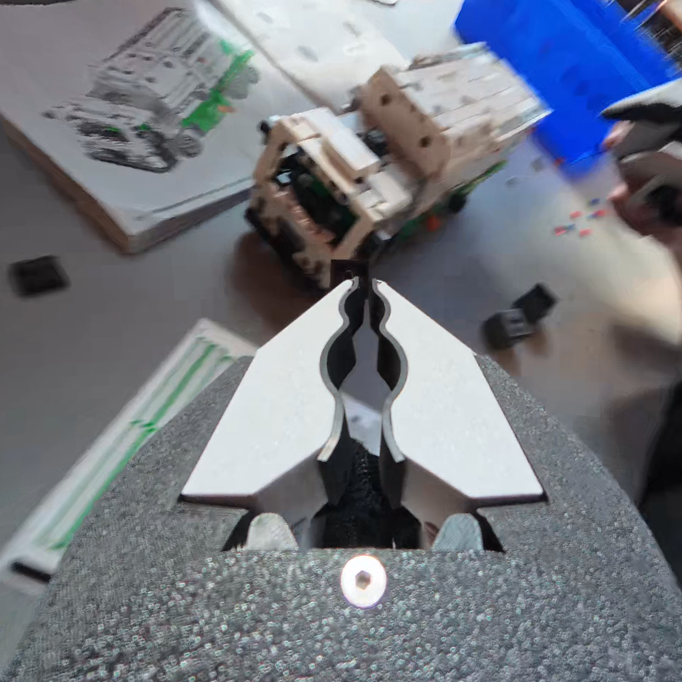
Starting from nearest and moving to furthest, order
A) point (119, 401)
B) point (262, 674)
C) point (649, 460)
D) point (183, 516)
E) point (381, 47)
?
point (262, 674), point (183, 516), point (119, 401), point (649, 460), point (381, 47)

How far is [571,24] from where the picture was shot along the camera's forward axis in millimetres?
387

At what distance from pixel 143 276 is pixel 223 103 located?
0.15 m

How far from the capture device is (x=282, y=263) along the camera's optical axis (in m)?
0.23

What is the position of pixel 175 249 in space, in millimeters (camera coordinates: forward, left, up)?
(212, 91, 52)

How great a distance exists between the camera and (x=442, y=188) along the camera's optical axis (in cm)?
22.1

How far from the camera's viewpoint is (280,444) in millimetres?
75

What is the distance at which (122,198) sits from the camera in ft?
0.67

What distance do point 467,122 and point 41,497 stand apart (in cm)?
25.9

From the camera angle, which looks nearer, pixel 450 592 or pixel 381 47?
pixel 450 592

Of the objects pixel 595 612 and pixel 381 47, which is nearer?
pixel 595 612

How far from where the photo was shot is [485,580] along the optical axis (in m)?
0.05

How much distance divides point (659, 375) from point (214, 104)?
1.486ft

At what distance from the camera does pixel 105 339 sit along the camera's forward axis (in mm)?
181

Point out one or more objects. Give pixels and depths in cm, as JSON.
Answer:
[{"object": "open instruction booklet", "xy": [96, 99], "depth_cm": 22.8}, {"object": "blue bin", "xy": [563, 37], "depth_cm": 39.8}]

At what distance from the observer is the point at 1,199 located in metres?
0.19

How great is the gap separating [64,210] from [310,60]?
249mm

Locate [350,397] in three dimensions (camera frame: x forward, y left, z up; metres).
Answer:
(0.212, -0.007, -0.031)
